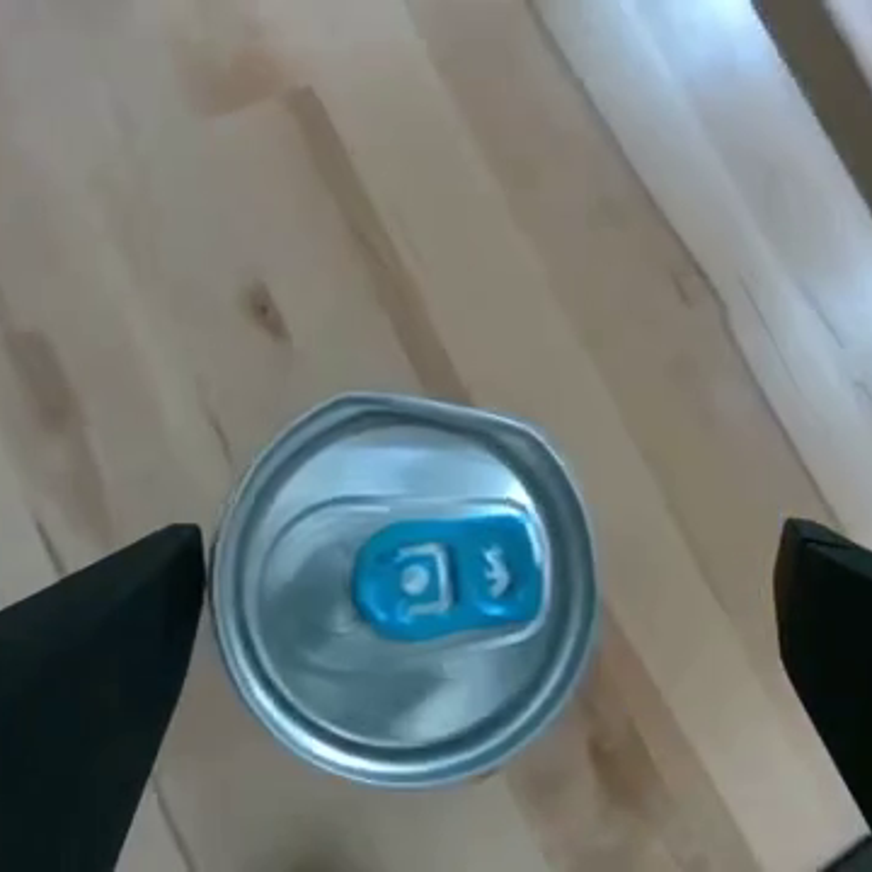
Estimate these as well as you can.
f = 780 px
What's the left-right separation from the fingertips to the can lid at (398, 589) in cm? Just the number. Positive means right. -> -1.4
